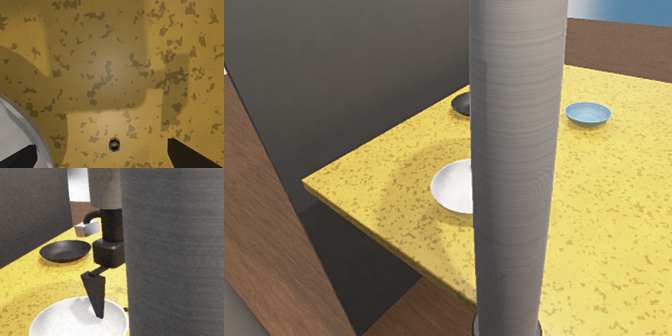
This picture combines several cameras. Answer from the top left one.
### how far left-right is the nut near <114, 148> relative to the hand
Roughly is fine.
1 cm to the right

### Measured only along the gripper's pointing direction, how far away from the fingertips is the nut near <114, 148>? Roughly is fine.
Roughly 2 cm

